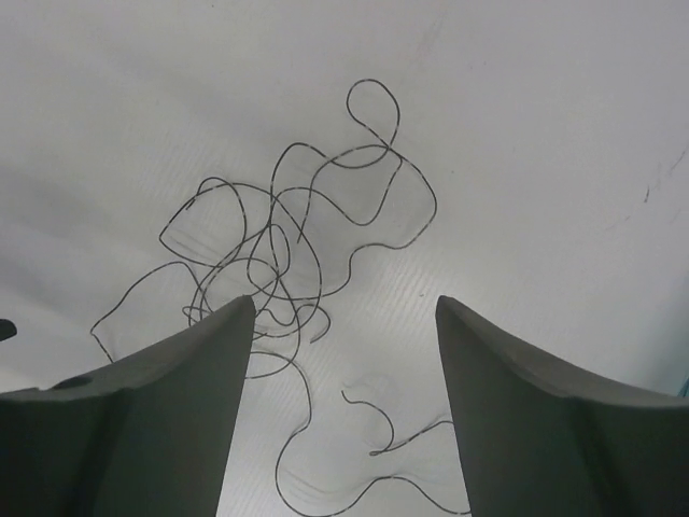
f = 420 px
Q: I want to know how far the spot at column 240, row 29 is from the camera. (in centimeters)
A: 33.2 centimeters
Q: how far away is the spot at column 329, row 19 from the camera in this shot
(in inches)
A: 13.1 inches
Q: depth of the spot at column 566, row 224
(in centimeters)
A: 35.1 centimeters
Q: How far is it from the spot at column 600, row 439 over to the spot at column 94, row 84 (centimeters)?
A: 39.7 centimeters
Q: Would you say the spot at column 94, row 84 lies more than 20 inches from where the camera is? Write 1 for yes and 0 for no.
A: 0
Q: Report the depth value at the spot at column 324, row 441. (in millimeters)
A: 367 millimeters
